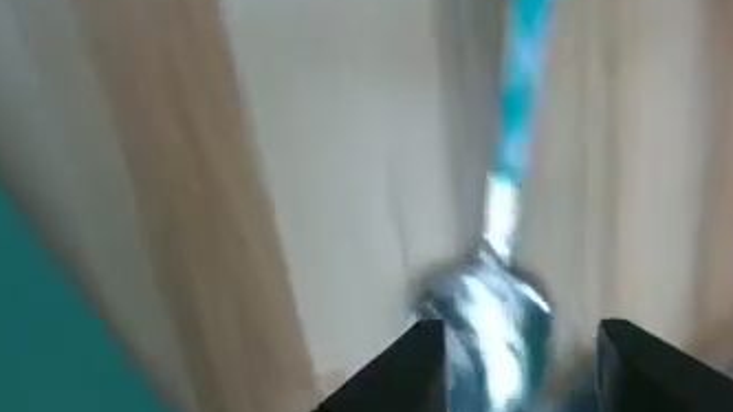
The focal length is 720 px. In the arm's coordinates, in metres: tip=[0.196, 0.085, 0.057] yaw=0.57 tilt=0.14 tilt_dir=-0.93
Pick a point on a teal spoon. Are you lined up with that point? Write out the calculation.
Teal spoon: at (507, 269)
Where the gripper would land: (499, 182)
Error right in the picture: about 0.002 m
Error up in the picture: about -0.024 m
Picture right, in the arm's axes = (cos(yaw), sin(yaw)) = (cos(0.57), sin(0.57)) = (0.842, 0.540)
Picture up, in the arm's axes = (-sin(yaw), cos(yaw)) = (-0.540, 0.842)
Move = error right * picture right + error up * picture up = 0.002 * (0.842, 0.540) + (-0.024) * (-0.540, 0.842) = (0.015, -0.019) m
Target = tip + move = (0.196, 0.085) + (0.015, -0.019) = (0.211, 0.066) m
Distance to move = sqrt(0.015^2 + (-0.019)^2) = 0.024 m
Lined up (within 0.02 m)? 0.024 >= 0.02, so no
